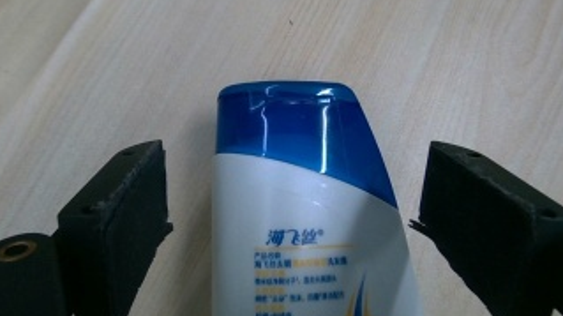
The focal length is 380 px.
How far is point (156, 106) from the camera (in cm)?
13.8
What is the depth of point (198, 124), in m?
0.138
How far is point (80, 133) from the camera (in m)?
0.134
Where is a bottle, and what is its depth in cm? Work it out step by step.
Position in the image: (311, 219)
Edges: (212, 216), (399, 216)
Span in pixels = 399 − 212 = 187 px
True span ≈ 5.1 cm
Depth = focal length × true span / span in pixels = 380 × 5.1 / 187 = 10.4 cm
